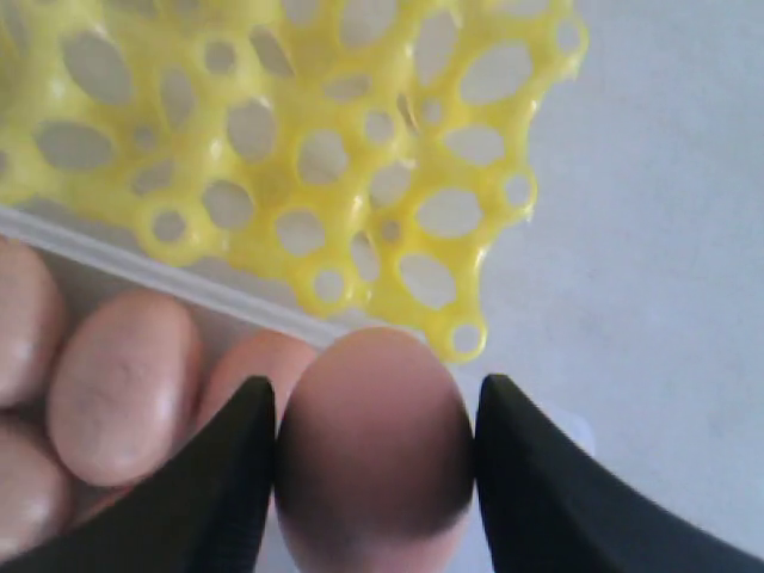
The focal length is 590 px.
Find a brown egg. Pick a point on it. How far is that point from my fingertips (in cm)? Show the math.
Where the fingertips would meet: at (377, 418), depth ≈ 12.0 cm
Brown egg: at (375, 450), depth ≈ 10.2 cm
Forward = object depth − fingertip depth = 10.2 − 12.0 = -1.8 cm
Right of the fingertips ≈ 0.0 cm
Down from the fingertips ≈ 0.1 cm
Straight-line distance = √(forward² + right² + down²) = √((-1.8)² + 0.0² + 0.1²) = 1.8 cm
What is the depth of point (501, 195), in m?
0.193
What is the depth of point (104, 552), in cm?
6.4
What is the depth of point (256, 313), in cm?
21.4
